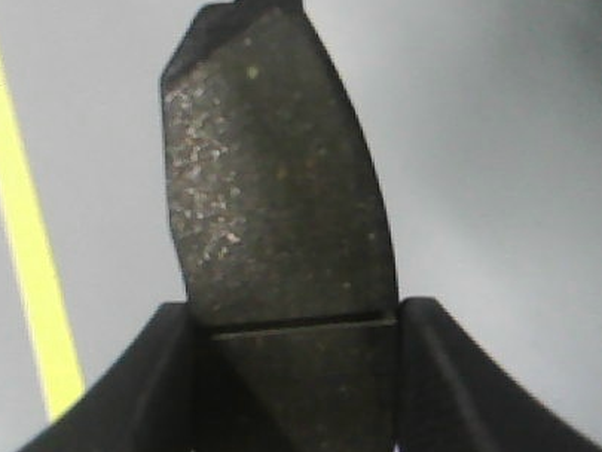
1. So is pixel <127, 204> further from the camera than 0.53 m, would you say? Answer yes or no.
yes
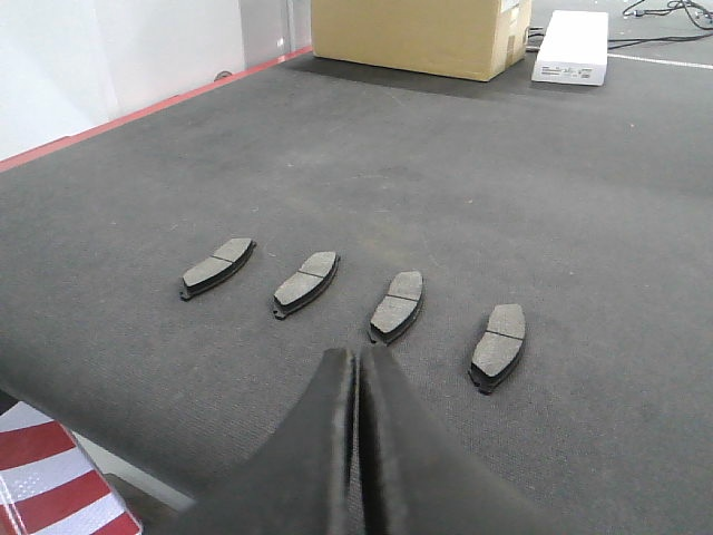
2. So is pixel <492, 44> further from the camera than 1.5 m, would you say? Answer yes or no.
no
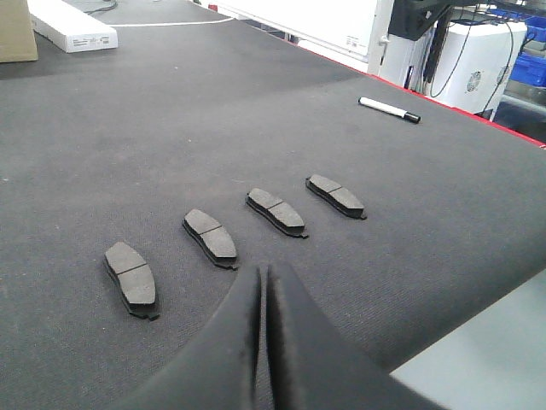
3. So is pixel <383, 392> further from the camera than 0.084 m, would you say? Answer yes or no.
no
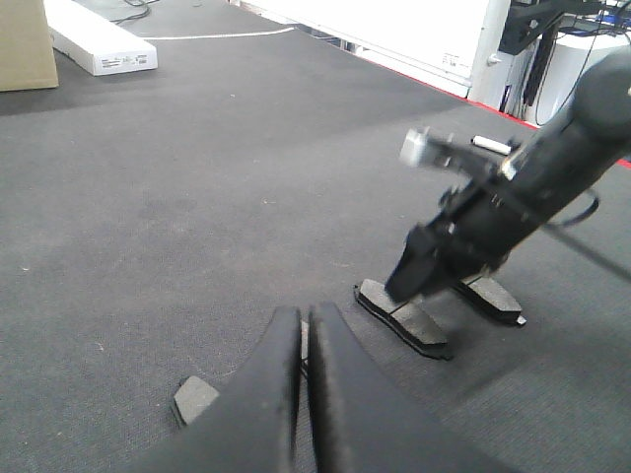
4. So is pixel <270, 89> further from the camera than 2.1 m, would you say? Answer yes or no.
no
